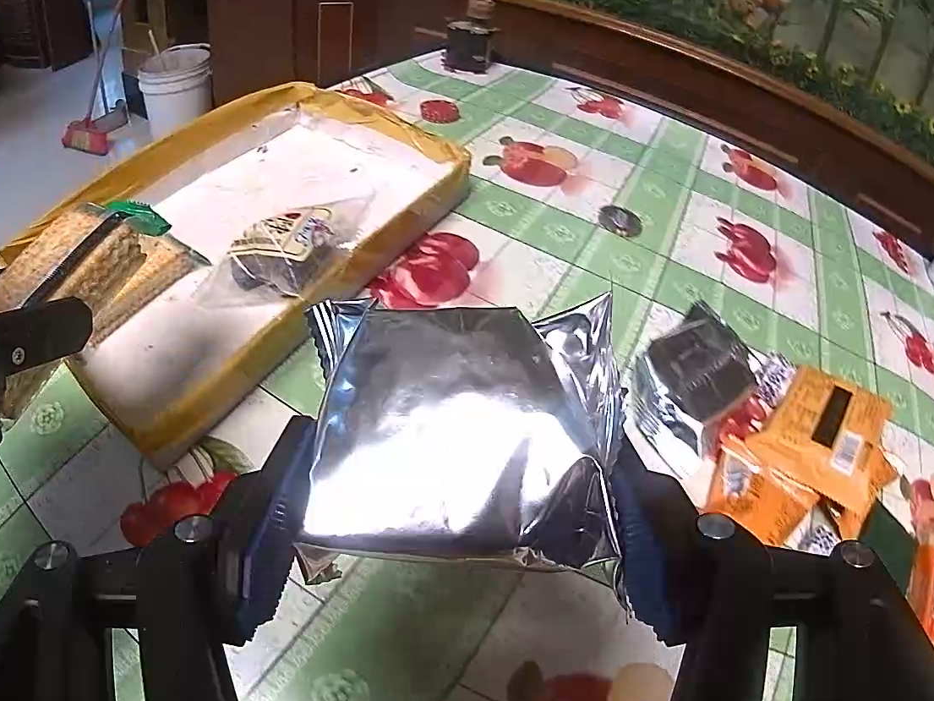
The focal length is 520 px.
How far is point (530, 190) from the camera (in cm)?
41.8
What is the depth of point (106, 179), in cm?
29.4
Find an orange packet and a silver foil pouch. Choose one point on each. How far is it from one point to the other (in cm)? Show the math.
Orange packet: pixel (758, 496), depth ≈ 20.4 cm
Silver foil pouch: pixel (467, 431), depth ≈ 10.1 cm
Gap in the image plane ≈ 16.1 cm
Depth gap = 20.4 - 10.1 = 10.3 cm
Straight-line distance = √(gap in the image plane² + depth gap²) = √(16.1² + 10.3²) = 19.1 cm
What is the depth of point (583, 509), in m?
0.090
